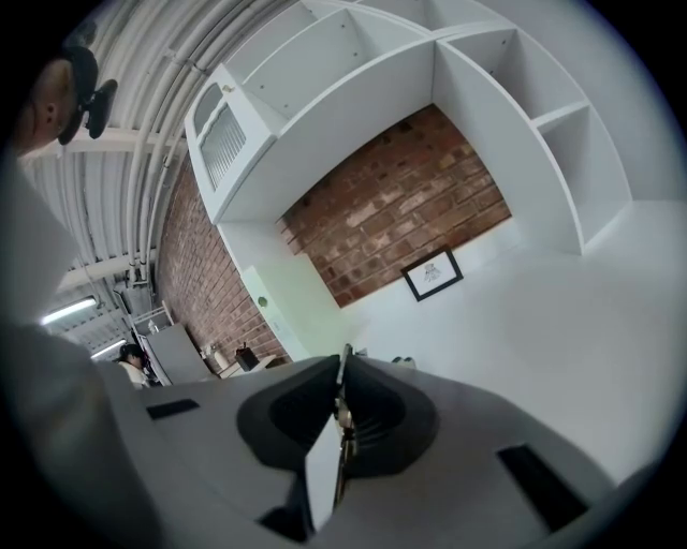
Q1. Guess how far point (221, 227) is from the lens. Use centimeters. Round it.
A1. 38 centimetres

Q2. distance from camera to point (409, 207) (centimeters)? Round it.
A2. 49 centimetres

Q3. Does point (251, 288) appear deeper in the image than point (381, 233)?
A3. No

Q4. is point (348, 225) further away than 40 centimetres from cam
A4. Yes

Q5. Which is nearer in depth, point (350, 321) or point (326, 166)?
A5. Point (326, 166)

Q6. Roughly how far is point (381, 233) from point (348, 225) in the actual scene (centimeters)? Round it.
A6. 13 centimetres

